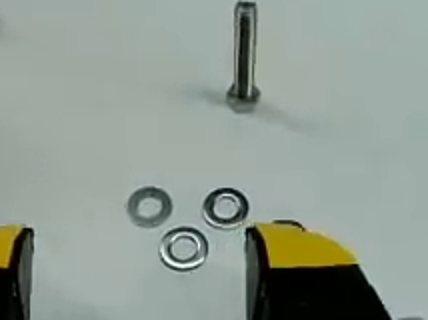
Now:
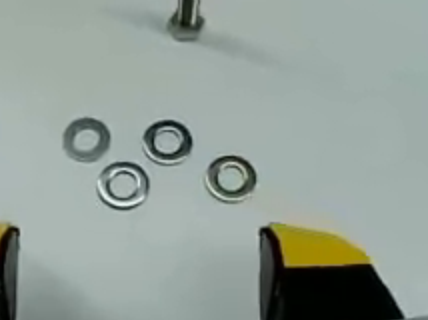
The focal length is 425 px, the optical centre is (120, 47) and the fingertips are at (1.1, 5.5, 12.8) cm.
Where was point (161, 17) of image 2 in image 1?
[217, 90]
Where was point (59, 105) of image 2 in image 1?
[120, 174]
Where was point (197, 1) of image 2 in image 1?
[251, 74]
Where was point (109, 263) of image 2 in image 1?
[166, 317]
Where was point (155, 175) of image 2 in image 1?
[213, 238]
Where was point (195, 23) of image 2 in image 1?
[250, 95]
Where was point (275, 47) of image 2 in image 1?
[326, 113]
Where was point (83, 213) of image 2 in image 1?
[144, 273]
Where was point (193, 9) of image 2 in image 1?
[248, 82]
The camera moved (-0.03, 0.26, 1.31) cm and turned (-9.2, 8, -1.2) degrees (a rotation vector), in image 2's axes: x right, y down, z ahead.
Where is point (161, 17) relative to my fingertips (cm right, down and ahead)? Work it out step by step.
Match in image 1: (217, 90)
Lens distortion: small
With the camera's turn undone = (217, 90) rotated by (9.2, -8, 1.2) degrees = (156, 23)
Disparity in y = 23 - 17 = 6 px, too small to triangulate
Depth by eye ≈ 21.0 cm
Right of the camera = (x - centre x) · depth / focal length = (161 - 120) · 21.0 / 425 = 2.0 cm
Down from the camera = (y - centre y) · depth / focal length = (17 - 47) · 21.0 / 425 = -1.5 cm
From the fingertips = (right, down, depth) - fingertips = (2.0, -1.5, 21.0) - (1.1, 5.5, 12.8) = (0.9, -7.0, 8.2) cm
Is that point where the fingertips would close? no
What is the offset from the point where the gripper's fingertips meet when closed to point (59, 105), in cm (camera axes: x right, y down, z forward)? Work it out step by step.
Match in image 1: (120, 174)
Lens distortion: small
With the camera's turn undone = (120, 174) rotated by (9.2, -8, 1.2) degrees = (59, 103)
Disparity in y = 103 - 105 = -2 px, too small to triangulate
Depth by eye ≈ 18.1 cm
Right of the camera = (x - centre x) · depth / focal length = (59 - 120) · 18.1 / 425 = -2.6 cm
Down from the camera = (y - centre y) · depth / focal length = (105 - 47) · 18.1 / 425 = 2.5 cm
From the fingertips = (right, down, depth) - fingertips = (-2.6, 2.5, 18.1) - (1.1, 5.5, 12.8) = (-3.7, -3.0, 5.3) cm
Is that point where the fingertips would close? no
